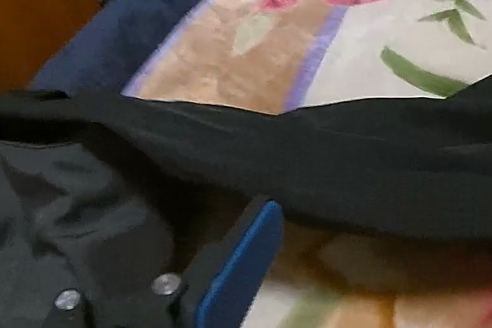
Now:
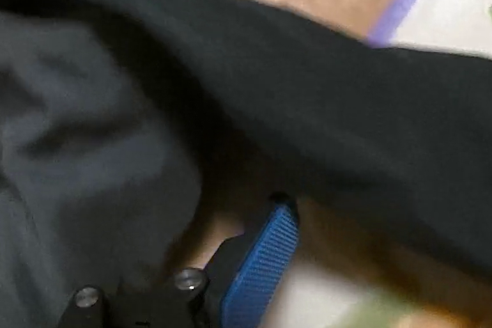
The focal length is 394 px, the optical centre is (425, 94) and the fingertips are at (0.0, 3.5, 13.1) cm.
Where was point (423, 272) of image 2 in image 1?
[347, 266]
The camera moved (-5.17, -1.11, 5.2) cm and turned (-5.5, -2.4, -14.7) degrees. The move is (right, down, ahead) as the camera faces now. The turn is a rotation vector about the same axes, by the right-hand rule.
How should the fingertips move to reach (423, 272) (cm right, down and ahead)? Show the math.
Match in image 1: (347, 266)
Lens distortion: too large to triangulate
Depth by eye ≈ 14.4 cm
Right of the camera ≈ -0.1 cm
Down from the camera ≈ 7.0 cm
From the fingertips = (right, down, depth) - fingertips = (-0.1, 7.0, 14.4) - (0.0, 3.5, 13.1) = (-0.1, 3.5, 1.3) cm
Would closing now pinch that exact spot? no
